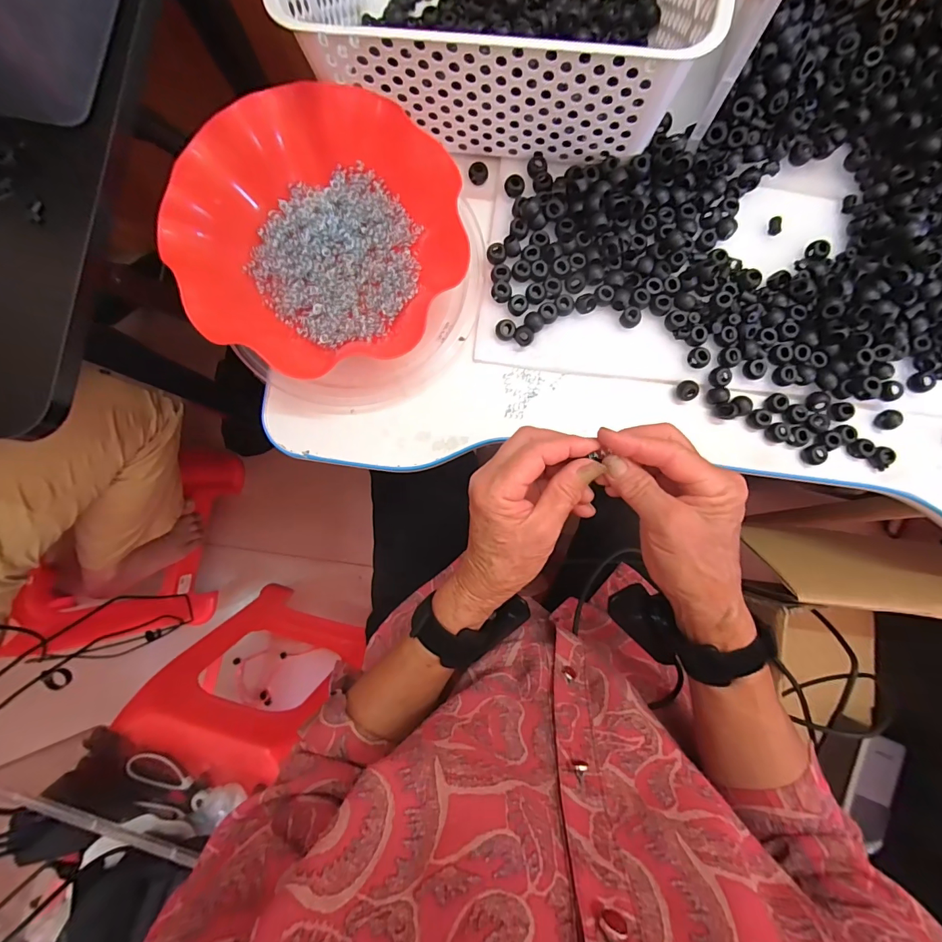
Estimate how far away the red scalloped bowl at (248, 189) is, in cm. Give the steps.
Endpoints: (157, 234), (468, 235)
Actual span: about 25.8 cm
Span in the image = sqrt((468 - 157)^2 + (235 - 234)^2) = 311 px
Focal length: about 420 px
Depth = focal length * actual span / span in the image = 420 * 25.8 / 311 = 34.8 cm
